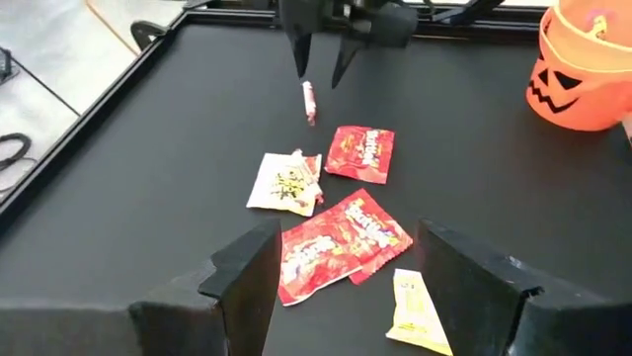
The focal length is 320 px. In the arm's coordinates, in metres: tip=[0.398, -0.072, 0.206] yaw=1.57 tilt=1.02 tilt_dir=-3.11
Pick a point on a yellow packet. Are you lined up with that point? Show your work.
Yellow packet: at (418, 329)
Where the gripper would land if lowered vertically: (344, 353)
Gap right in the picture ≈ 0.061 m
Gap up in the picture ≈ 0.013 m
Picture right, in the arm's axes = (cos(yaw), sin(yaw)) = (cos(1.57), sin(1.57)) = (0.001, 1.000)
Picture up, in the arm's axes = (-sin(yaw), cos(yaw)) = (-1.000, 0.001)
Move = gap right × picture right + gap up × picture up = 0.061 × (0.001, 1.000) + 0.013 × (-1.000, 0.001) = (-0.013, 0.061) m
Goal = tip + move = (0.398, -0.072) + (-0.013, 0.061) = (0.385, -0.011) m
Length of the move = √((-0.013)² + 0.061²) = 0.062 m
Lined up (within 0.02 m)? 0.062 ≥ 0.02, so no
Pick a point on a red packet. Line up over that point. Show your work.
Red packet: at (360, 151)
Where the gripper would land if lowered vertically: (344, 353)
Gap right in the picture ≈ 0.030 m
Gap up in the picture ≈ 0.216 m
Picture right, in the arm's axes = (cos(yaw), sin(yaw)) = (cos(1.57), sin(1.57)) = (0.001, 1.000)
Picture up, in the arm's axes = (-sin(yaw), cos(yaw)) = (-1.000, 0.001)
Move = gap right × picture right + gap up × picture up = 0.030 × (0.001, 1.000) + 0.216 × (-1.000, 0.001) = (-0.216, 0.030) m
Goal = tip + move = (0.398, -0.072) + (-0.216, 0.030) = (0.182, -0.042) m
Length of the move = √((-0.216)² + 0.030²) = 0.218 m
Lined up to begin with (within 0.02 m)? 0.218 ≥ 0.02, so no
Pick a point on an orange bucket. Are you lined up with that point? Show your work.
Orange bucket: at (580, 83)
Where the gripper would land if lowered vertically: (344, 353)
Gap right in the picture ≈ 0.261 m
Gap up in the picture ≈ 0.237 m
Picture right, in the arm's axes = (cos(yaw), sin(yaw)) = (cos(1.57), sin(1.57)) = (0.001, 1.000)
Picture up, in the arm's axes = (-sin(yaw), cos(yaw)) = (-1.000, 0.001)
Move = gap right × picture right + gap up × picture up = 0.261 × (0.001, 1.000) + 0.237 × (-1.000, 0.001) = (-0.237, 0.261) m
Goal = tip + move = (0.398, -0.072) + (-0.237, 0.261) = (0.161, 0.189) m
Length of the move = √((-0.237)² + 0.261²) = 0.353 m
Lined up (within 0.02 m)? 0.353 ≥ 0.02, so no
